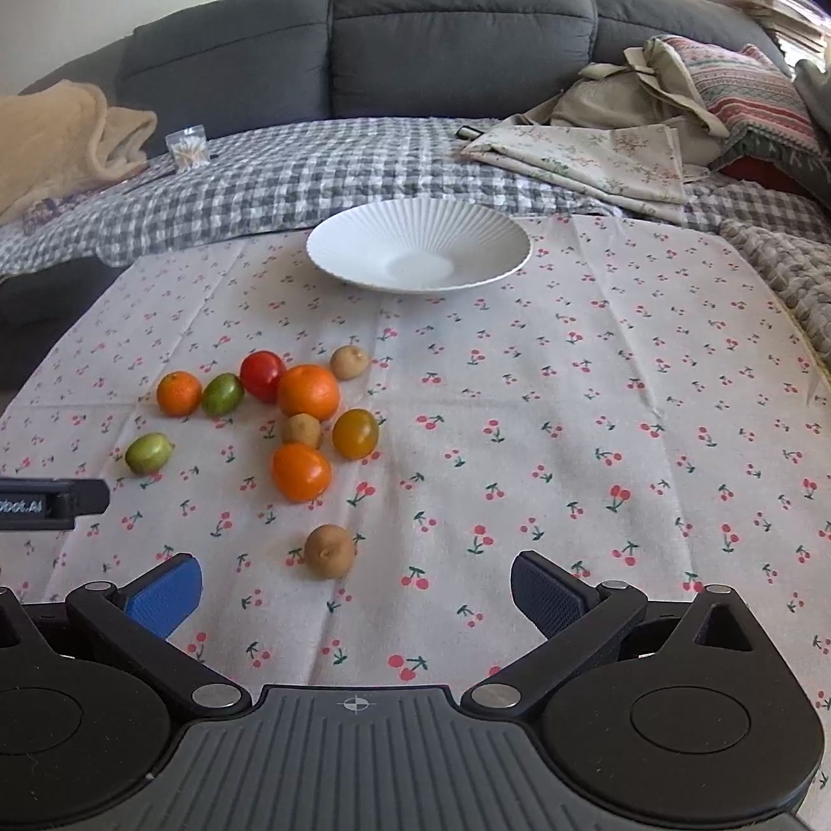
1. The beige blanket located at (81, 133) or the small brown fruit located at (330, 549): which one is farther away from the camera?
Probably the beige blanket.
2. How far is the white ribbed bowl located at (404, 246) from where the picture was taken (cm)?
I'd say 47.9 cm.
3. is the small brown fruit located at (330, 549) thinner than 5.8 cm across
yes
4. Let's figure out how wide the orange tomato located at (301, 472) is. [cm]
3.8 cm or so.
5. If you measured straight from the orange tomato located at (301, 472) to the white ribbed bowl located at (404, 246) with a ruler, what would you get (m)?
Straight line: 0.314 m.
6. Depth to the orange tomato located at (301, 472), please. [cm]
About 27.9 cm.
